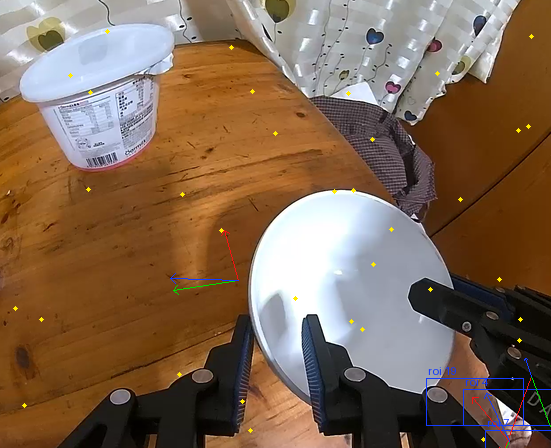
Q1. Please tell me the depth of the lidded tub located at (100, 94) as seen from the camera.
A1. 12.5 centimeters.

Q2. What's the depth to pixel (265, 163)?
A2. 22.4 centimeters.

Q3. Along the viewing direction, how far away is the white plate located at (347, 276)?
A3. 15.7 centimeters.

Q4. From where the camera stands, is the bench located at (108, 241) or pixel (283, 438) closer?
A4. Pixel (283, 438).

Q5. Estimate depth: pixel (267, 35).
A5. 30.6 centimeters.

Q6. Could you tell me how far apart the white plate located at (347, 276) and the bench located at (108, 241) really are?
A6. 15.7 centimeters.

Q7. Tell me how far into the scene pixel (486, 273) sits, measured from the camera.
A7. 68.2 centimeters.

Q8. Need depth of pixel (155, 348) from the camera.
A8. 13.2 centimeters.

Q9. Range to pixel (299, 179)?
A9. 22.2 centimeters.

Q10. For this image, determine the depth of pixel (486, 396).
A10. 15.6 centimeters.

